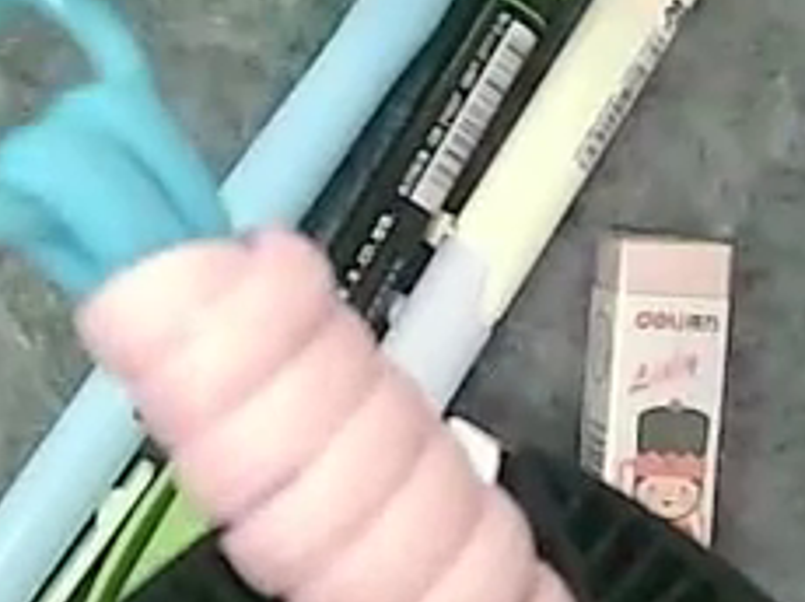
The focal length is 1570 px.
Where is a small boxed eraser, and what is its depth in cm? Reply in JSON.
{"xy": [659, 376], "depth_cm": 21.5}
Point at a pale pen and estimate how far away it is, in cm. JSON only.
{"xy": [607, 68], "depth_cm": 21.2}
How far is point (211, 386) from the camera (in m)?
0.10
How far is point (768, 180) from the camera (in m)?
0.23
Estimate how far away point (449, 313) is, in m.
0.21
